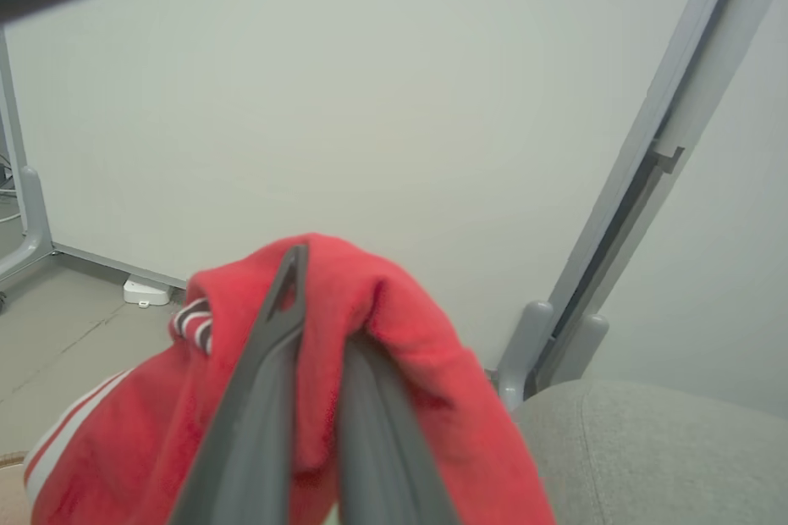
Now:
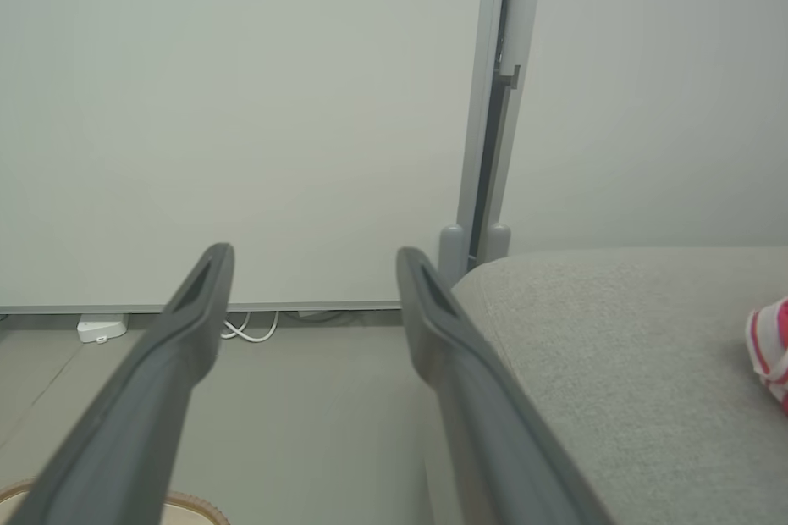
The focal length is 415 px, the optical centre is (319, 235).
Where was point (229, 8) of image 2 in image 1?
[367, 7]
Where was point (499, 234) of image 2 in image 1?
[594, 327]
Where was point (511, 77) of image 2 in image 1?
[668, 158]
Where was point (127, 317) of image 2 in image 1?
[171, 290]
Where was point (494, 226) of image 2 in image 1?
[591, 316]
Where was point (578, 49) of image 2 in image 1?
[760, 148]
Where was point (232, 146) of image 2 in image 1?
[326, 153]
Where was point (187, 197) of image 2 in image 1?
[265, 192]
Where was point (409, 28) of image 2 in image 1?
[564, 74]
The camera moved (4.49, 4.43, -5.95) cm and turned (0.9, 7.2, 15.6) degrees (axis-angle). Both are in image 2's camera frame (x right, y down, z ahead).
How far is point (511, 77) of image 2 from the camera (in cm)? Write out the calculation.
Same point in image 1: (668, 158)
Lens distortion: too large to triangulate
Depth ~ 62.0 cm
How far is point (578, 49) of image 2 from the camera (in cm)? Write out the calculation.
Same point in image 1: (760, 148)
Lens distortion: too large to triangulate
Depth ~ 59.4 cm
